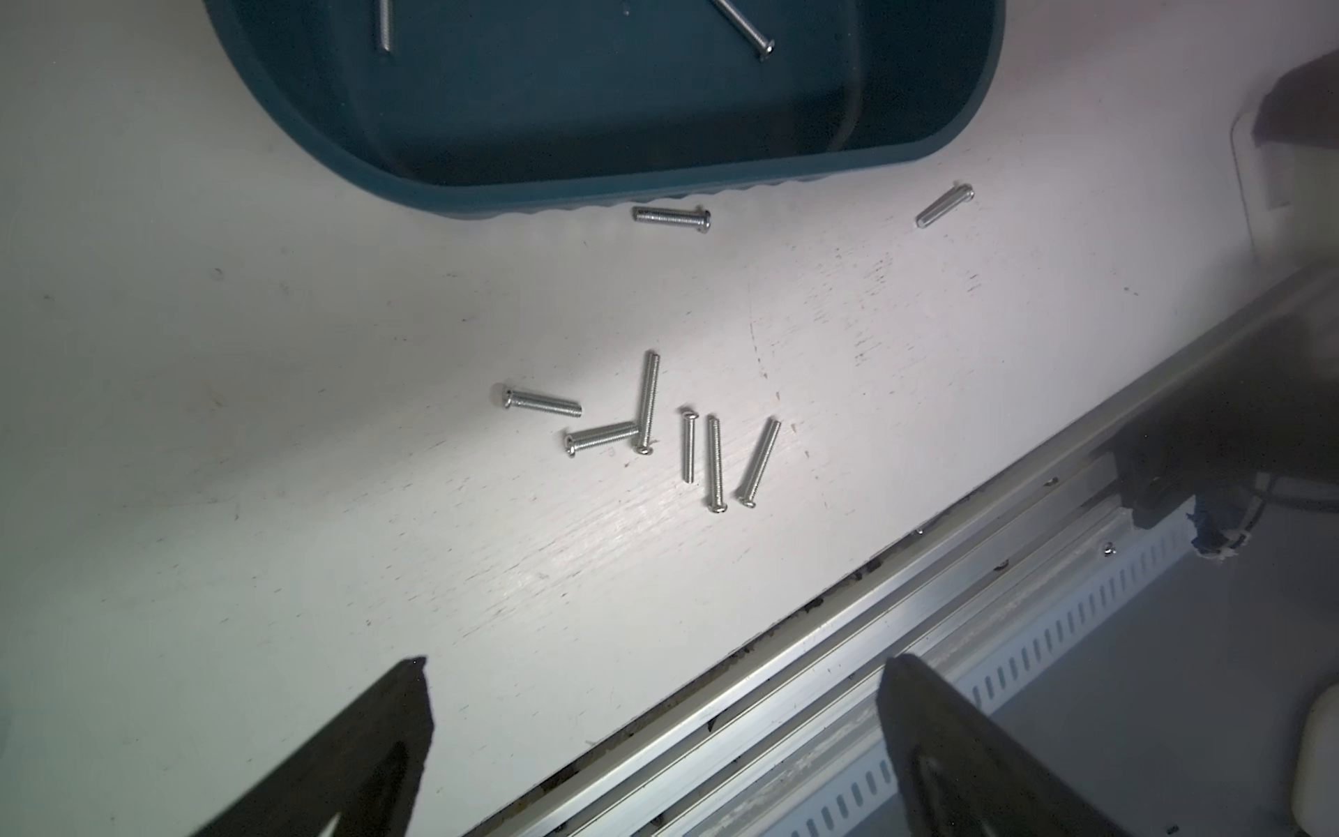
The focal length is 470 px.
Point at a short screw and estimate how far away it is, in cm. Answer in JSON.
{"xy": [713, 423], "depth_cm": 22.7}
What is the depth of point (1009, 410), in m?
0.285
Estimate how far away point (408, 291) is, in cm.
18.3
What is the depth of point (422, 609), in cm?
19.9
